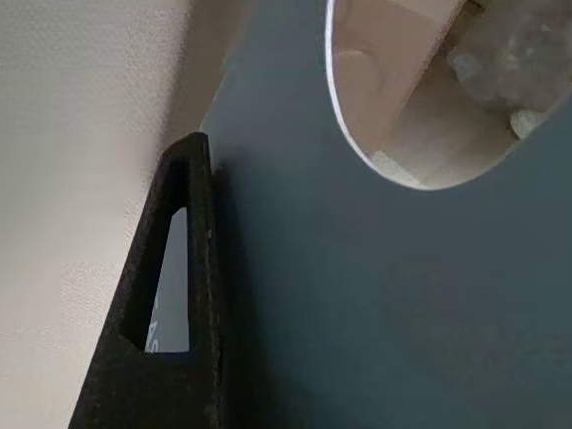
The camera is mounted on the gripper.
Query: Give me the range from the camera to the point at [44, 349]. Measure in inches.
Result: It's 10.0 in away.
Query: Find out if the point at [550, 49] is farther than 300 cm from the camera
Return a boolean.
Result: false
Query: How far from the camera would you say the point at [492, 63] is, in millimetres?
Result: 1633 mm.
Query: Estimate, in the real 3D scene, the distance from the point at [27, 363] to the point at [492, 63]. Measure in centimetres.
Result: It's about 155.9 cm.
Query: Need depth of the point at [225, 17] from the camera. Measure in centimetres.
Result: 16.2 cm or so.
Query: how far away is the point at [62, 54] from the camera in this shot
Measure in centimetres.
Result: The point at [62, 54] sits about 14.4 cm away.
